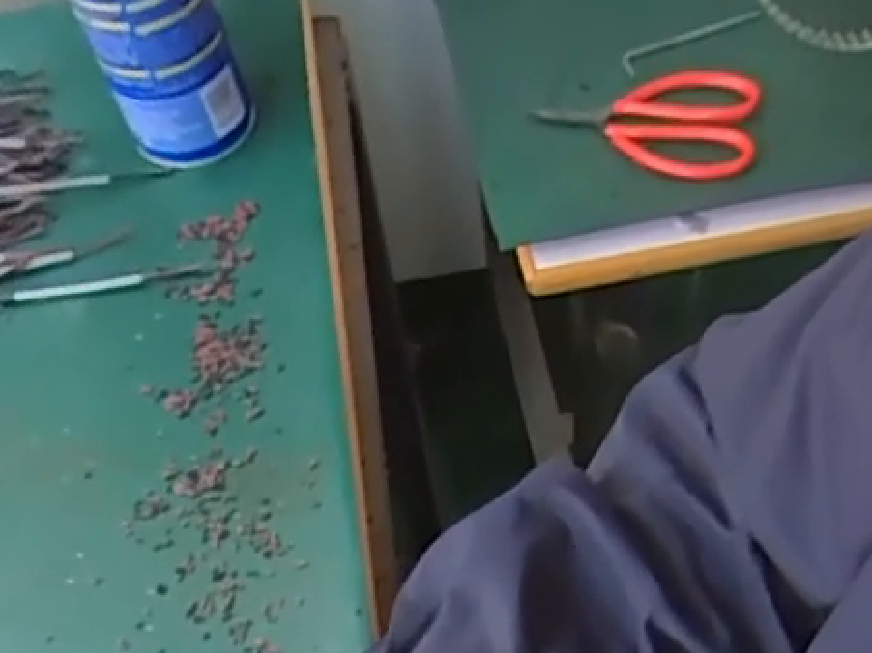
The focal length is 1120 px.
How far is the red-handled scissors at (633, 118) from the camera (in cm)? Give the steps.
Opposite edges: (531, 115), (755, 115)
Actual size across the line of sight ~ 12.0 cm
Apparent size = 755 - 531 = 224 px
Depth = focal length * actual size / apparent size = 1120 * 12.0 / 224 = 60.0 cm
